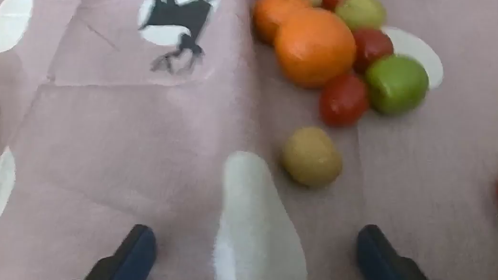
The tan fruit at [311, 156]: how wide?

About 2.3 centimeters

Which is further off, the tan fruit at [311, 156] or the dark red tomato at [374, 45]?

The dark red tomato

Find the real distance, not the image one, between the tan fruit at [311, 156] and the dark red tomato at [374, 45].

About 8.9 centimeters

